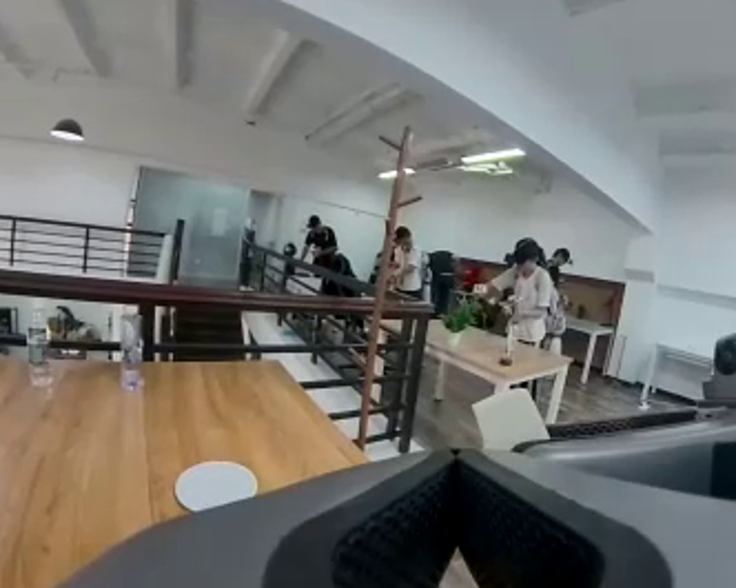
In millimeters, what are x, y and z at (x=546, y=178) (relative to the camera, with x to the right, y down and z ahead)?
(2444, -1657, 4090)

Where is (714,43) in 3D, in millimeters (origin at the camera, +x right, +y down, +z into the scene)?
(2339, -1866, 1207)

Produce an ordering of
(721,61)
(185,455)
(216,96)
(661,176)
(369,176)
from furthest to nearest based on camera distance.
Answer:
(369,176)
(216,96)
(661,176)
(721,61)
(185,455)

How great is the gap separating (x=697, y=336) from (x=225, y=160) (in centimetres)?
709.8

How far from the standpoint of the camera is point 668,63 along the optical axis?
1.64 m

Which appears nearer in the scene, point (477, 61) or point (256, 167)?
point (477, 61)

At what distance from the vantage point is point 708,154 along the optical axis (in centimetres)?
222.4

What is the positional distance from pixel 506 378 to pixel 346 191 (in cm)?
535.1

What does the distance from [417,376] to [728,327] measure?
11.457 feet

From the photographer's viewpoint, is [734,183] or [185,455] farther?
[734,183]

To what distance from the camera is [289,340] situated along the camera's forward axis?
11.427 feet

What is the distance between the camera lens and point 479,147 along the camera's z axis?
13.546ft

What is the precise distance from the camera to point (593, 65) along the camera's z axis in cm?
191.1

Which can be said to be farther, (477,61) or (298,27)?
(477,61)

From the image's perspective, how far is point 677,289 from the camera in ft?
8.85

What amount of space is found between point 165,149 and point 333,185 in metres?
2.87

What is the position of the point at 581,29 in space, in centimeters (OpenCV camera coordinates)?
(148.6, -203.6, 176.8)

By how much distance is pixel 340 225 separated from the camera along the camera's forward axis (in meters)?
5.76

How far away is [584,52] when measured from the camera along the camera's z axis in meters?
1.84

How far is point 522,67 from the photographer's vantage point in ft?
5.21

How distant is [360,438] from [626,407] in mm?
2885

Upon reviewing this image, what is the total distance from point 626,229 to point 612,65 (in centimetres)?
201.7

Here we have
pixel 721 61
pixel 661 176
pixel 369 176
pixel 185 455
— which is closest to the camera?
pixel 185 455
